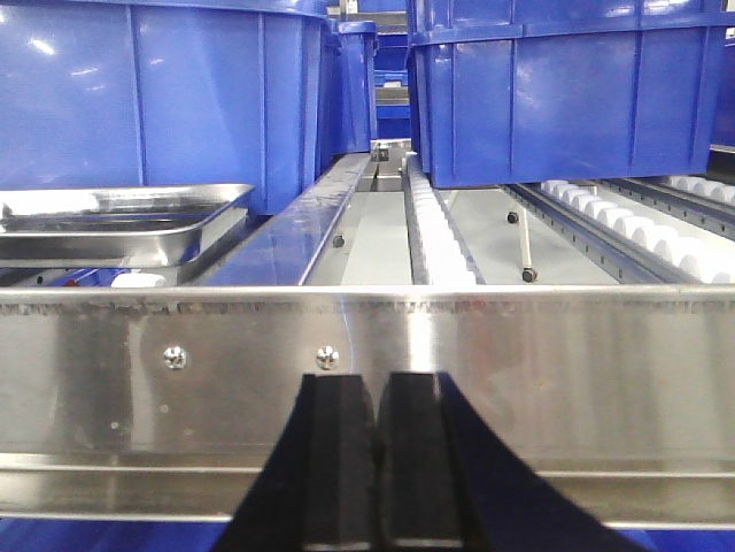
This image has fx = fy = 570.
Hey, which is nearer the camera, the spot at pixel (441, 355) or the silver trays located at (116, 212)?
the spot at pixel (441, 355)
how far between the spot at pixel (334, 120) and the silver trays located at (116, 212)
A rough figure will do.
40 centimeters
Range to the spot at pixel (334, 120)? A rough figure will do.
77 centimeters
